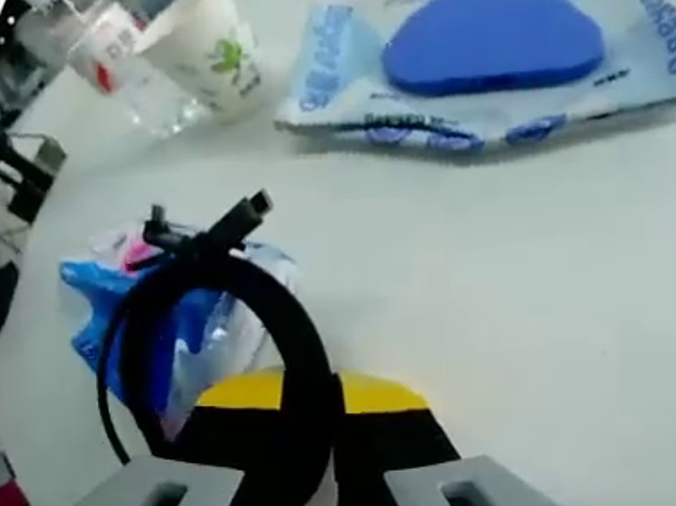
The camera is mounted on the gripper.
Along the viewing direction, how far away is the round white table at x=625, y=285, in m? Around 0.094 m.
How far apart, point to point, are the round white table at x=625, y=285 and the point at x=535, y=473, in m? I get 0.062 m.
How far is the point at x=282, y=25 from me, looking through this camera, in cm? Looks like 27.1 cm.
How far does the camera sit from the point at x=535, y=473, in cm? 8.6 cm or so.
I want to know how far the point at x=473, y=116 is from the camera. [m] The point at x=473, y=116 sits about 0.140 m away.
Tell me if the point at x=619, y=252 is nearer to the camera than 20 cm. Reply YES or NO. YES
